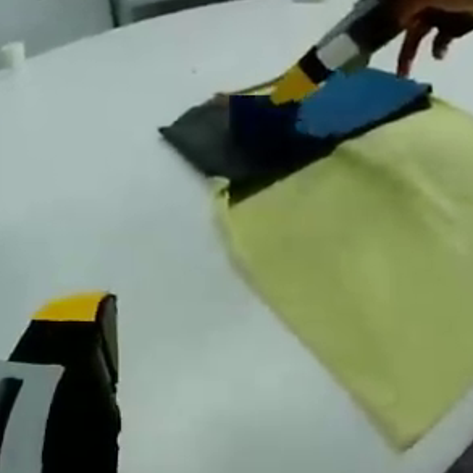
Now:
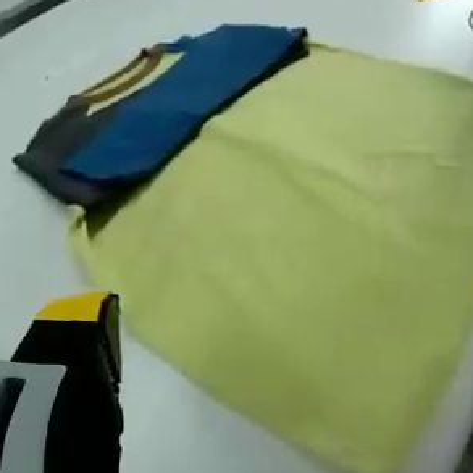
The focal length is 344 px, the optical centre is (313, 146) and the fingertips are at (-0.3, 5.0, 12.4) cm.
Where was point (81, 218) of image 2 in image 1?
[224, 190]
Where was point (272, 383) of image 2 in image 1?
[353, 344]
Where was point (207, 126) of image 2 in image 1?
[341, 146]
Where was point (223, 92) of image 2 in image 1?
[358, 122]
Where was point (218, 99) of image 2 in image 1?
[353, 127]
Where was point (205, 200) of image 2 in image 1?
[332, 202]
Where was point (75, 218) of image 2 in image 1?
[218, 189]
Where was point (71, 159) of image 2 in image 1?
[221, 142]
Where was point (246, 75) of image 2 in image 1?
[379, 113]
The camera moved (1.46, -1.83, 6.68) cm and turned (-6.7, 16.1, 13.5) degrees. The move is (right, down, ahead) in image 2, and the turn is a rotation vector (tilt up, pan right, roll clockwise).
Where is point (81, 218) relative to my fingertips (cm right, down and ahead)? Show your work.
Match in image 1: (224, 190)
Lens distortion: too large to triangulate
Depth by eye ≈ 19.1 cm
Right of the camera ≈ -15.8 cm
Down from the camera ≈ 4.9 cm
From the fingertips = (right, down, depth) − fingertips = (-15.8, 4.9, 19.1) − (-0.3, 5.0, 12.4) = (-15.5, -0.1, 6.7) cm
Between the fingers? no
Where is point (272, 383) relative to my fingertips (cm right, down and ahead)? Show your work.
Match in image 1: (353, 344)
Lens distortion: too large to triangulate
Depth by eye ≈ 13.7 cm
Right of the camera ≈ -2.0 cm
Down from the camera ≈ 11.5 cm
From the fingertips = (right, down, depth) − fingertips = (-2.0, 11.5, 13.7) − (-0.3, 5.0, 12.4) = (-1.7, 6.5, 1.3) cm
Between the fingers? no
